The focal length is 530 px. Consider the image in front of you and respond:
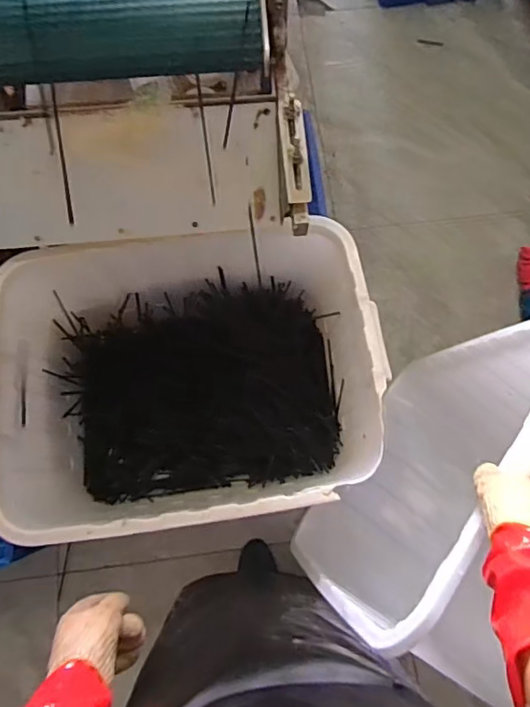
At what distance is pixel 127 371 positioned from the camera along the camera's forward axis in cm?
125.2

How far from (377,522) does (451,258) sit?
0.737 m

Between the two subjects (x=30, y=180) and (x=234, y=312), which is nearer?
(x=30, y=180)

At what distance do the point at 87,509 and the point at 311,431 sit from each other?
0.511m

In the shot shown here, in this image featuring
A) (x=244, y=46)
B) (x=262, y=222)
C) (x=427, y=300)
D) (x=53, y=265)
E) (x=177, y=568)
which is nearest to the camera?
(x=244, y=46)

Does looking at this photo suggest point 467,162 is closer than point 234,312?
No

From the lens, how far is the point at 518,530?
1.793ft

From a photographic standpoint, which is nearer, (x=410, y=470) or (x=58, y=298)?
(x=58, y=298)

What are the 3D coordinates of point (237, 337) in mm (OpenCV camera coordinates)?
(-66, -40, 1265)

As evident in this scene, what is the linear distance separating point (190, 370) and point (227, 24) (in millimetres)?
735

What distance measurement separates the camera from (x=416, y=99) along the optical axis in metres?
1.558

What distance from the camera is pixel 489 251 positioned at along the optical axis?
142.9cm

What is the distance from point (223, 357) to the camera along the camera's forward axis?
1274mm

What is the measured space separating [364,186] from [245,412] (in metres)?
0.734

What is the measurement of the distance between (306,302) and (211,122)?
21.14 inches

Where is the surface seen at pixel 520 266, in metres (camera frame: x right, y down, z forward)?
(0.684, -0.234, 1.397)

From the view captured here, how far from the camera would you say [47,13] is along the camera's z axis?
81.4 cm

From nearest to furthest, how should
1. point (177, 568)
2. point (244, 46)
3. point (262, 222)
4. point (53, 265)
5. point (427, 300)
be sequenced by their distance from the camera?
point (244, 46) < point (262, 222) < point (53, 265) < point (177, 568) < point (427, 300)

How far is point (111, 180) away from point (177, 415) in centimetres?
58.5

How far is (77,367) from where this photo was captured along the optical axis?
122.3 cm

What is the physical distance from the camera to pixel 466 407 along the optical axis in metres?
1.165

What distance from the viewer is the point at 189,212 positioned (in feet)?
3.118

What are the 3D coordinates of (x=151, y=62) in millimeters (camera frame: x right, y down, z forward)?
(-190, -488, 856)
